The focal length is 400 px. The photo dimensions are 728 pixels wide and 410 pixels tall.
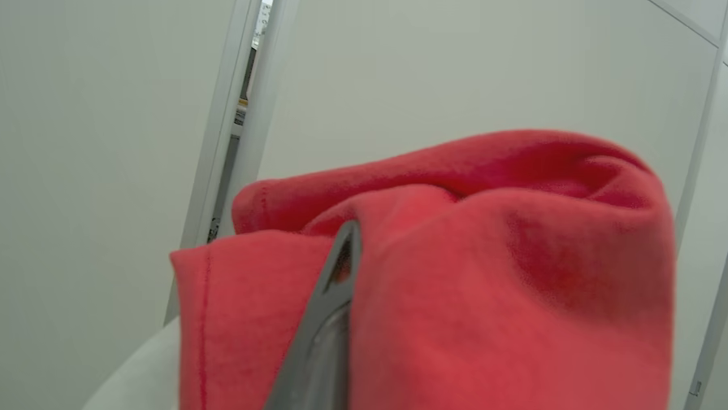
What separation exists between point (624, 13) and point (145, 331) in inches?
41.77

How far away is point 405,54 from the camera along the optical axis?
635 millimetres

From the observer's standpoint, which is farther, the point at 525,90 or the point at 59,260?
the point at 525,90

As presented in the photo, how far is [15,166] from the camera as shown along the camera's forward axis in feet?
1.511

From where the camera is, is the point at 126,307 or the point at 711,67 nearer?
the point at 126,307

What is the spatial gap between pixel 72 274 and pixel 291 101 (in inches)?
14.20

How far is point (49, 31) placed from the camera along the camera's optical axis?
0.456 meters

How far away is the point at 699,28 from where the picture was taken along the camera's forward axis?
917 mm

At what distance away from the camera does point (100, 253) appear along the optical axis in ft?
1.671

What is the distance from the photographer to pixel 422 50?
0.647 metres

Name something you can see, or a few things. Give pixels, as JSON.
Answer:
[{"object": "red-and-white garment", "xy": [505, 289]}]

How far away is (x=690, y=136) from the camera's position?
0.904 meters

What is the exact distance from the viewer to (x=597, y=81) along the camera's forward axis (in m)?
0.819

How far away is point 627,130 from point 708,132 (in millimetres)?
181

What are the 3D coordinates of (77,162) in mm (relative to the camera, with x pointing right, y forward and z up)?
(-349, 486, 52)

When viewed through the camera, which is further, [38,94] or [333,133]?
[333,133]

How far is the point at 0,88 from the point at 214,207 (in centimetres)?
27.1

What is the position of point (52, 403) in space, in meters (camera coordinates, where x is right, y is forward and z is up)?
(-0.407, 0.506, -0.259)
